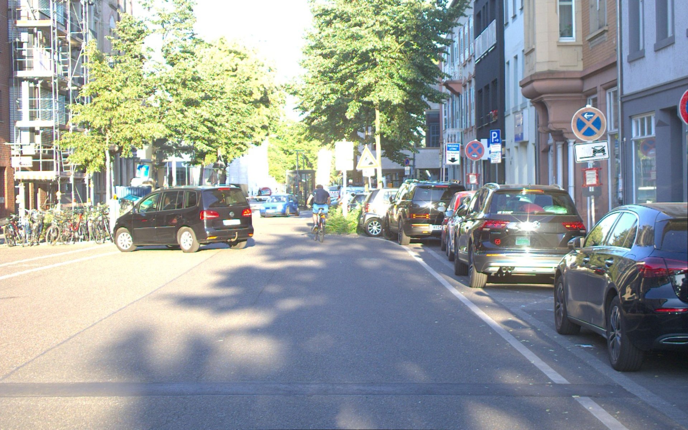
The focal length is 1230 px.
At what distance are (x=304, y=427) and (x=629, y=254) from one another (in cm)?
417

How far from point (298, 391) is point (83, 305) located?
7.92 metres

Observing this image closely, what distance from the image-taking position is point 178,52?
2098 inches

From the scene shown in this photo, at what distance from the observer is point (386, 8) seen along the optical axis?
4357 centimetres

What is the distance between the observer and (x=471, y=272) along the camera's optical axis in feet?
71.7

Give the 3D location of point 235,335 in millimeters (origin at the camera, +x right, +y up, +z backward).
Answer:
(-1106, -1295, -12859)

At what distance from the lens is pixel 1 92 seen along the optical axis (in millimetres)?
47933

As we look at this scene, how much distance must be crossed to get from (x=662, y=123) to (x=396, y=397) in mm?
18654

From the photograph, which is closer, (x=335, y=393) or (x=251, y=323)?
(x=335, y=393)

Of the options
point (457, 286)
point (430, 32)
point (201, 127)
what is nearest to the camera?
point (457, 286)

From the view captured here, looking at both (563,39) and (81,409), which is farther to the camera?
(563,39)

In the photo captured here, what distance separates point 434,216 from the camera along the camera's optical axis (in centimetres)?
3187

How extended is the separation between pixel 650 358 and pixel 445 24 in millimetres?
33059

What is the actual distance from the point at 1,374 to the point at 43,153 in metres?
44.4

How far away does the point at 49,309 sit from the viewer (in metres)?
16.1

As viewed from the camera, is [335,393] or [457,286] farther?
[457,286]

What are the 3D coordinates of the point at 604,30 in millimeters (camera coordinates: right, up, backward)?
(6852, 4668, -31979)

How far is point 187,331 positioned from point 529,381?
14.9ft

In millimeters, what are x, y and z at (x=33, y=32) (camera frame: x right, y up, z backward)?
(-12593, 7222, -50222)

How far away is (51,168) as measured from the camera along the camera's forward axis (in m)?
49.5

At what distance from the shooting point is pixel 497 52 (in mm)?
52828

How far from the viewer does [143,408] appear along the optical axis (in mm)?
8496

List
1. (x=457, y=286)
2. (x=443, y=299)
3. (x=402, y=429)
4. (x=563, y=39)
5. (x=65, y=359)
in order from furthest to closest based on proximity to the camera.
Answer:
(x=563, y=39) → (x=457, y=286) → (x=443, y=299) → (x=65, y=359) → (x=402, y=429)
